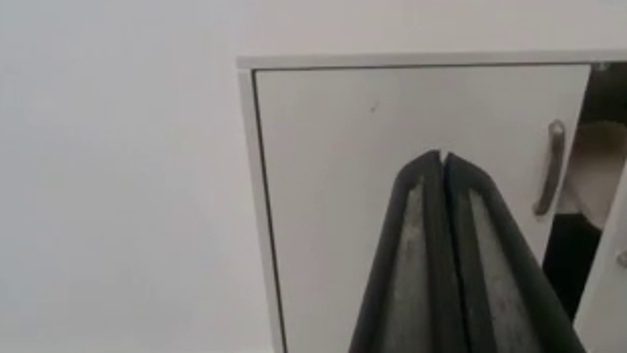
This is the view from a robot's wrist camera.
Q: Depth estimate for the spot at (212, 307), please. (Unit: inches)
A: about 34.4 inches
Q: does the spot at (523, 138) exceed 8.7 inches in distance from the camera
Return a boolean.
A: true
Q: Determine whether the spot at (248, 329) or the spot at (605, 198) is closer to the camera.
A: the spot at (605, 198)
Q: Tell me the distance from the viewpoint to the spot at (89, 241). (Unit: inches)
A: about 31.4 inches
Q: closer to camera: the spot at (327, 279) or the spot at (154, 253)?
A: the spot at (327, 279)
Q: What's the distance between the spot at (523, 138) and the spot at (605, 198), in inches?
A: about 6.2 inches
